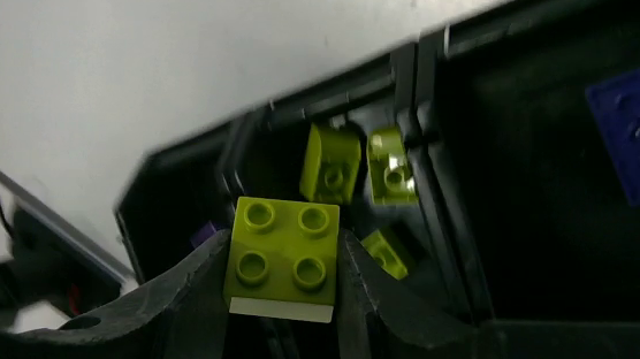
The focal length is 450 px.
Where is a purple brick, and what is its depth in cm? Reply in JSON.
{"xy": [624, 102], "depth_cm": 22.1}
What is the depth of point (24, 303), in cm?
46.4
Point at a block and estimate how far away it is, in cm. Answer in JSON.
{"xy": [281, 269], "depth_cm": 12.6}
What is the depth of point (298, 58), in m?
0.323
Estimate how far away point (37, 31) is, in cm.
47.8
